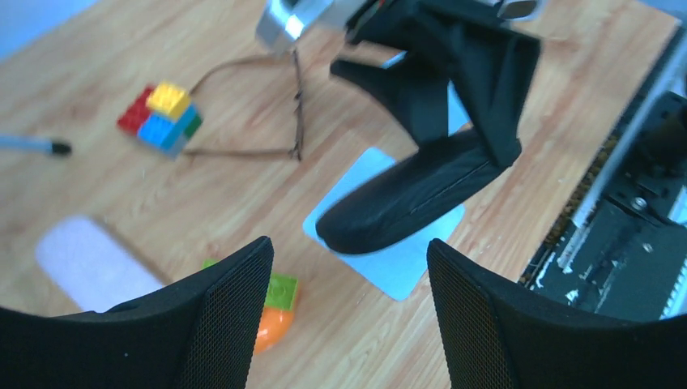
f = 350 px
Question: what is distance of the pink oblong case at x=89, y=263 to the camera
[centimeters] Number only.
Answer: 33.5

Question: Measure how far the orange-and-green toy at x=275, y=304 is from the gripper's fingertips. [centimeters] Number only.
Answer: 21.0

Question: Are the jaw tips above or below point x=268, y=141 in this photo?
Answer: below

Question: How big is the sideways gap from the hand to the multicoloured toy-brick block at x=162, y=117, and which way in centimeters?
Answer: 21.8 left

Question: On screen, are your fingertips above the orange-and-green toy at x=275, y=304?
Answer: yep

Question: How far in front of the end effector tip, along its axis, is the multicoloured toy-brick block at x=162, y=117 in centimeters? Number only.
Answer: 24.0

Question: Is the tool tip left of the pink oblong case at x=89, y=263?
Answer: nope

